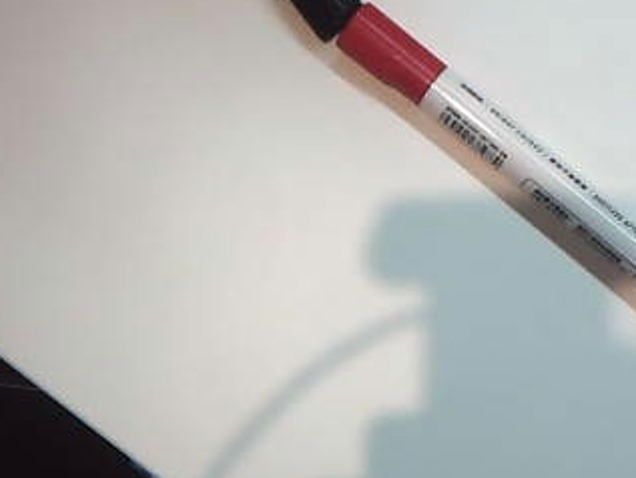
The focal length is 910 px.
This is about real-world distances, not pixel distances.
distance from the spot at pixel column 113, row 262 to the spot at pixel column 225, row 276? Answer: 3.4 cm
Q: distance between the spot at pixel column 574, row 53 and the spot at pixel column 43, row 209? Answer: 17.1 cm
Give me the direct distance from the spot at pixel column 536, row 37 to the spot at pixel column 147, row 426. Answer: 17.1 cm
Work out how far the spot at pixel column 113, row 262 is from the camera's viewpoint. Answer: 29.2 cm
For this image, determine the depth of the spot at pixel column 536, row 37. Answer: 28.4 cm
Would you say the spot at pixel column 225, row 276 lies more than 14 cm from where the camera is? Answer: yes
